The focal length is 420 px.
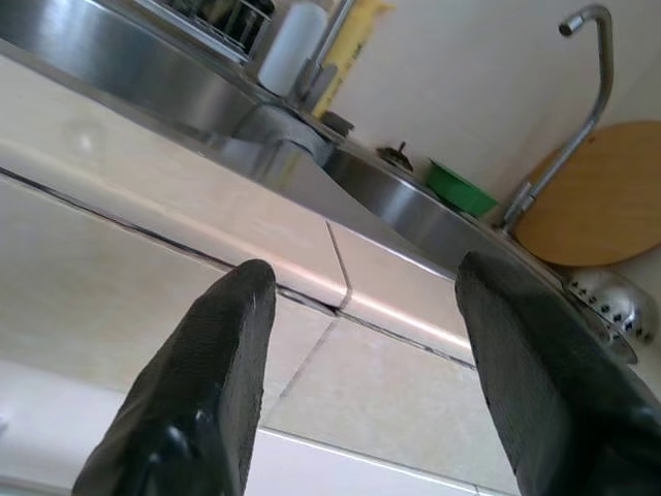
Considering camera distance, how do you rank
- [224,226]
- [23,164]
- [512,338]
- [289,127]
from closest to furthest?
[512,338] < [23,164] < [224,226] < [289,127]

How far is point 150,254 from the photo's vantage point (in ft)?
0.52

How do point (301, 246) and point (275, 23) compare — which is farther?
point (275, 23)

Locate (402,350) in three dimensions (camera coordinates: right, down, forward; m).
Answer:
(0.035, 0.053, 0.206)

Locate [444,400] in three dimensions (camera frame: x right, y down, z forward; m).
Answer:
(0.062, 0.086, 0.229)

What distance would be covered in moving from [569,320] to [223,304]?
2.33 inches

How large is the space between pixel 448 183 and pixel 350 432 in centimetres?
55.8

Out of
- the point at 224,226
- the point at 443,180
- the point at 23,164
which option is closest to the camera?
the point at 23,164

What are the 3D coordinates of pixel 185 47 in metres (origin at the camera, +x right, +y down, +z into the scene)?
(-0.190, -0.257, 0.546)

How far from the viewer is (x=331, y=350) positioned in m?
0.20

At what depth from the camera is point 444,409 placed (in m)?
0.23

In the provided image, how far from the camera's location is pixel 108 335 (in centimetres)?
17.6

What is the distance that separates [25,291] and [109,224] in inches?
1.82

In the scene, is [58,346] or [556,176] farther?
[556,176]

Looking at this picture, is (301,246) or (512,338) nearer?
(512,338)

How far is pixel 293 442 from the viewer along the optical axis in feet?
0.75

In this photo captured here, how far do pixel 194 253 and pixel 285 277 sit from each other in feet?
0.12

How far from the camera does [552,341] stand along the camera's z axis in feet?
0.22

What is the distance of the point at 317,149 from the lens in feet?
1.77

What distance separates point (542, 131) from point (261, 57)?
55.4cm

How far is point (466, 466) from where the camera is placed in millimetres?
261

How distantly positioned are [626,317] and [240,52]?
0.64 meters

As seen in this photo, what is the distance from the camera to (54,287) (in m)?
0.16
